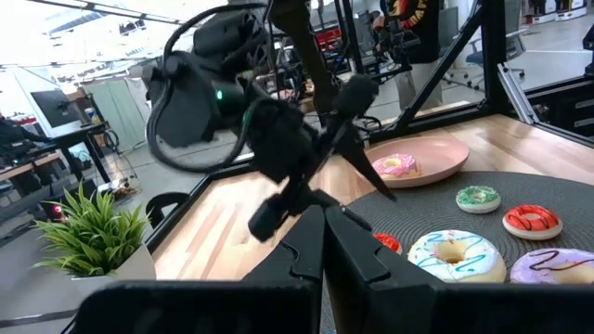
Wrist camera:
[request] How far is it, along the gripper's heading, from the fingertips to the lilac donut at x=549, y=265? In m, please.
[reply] Looks like 0.107 meters.
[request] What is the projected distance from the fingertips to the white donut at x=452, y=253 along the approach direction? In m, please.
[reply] Looks like 0.153 meters.
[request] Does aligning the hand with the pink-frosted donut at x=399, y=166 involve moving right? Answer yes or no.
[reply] yes
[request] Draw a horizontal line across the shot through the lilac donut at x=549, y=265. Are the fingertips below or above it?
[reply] In the shot, the fingertips are above the lilac donut at x=549, y=265.
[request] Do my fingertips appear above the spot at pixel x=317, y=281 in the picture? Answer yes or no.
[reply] Yes.
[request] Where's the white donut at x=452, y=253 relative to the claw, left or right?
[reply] My answer: right.
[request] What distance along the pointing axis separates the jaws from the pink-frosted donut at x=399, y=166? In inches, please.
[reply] Roughly 15.1 inches.
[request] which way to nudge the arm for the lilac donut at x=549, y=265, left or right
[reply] That's right.
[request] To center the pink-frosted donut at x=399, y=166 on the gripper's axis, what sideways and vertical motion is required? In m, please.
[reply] Move 0.157 meters right and 0.111 meters down.
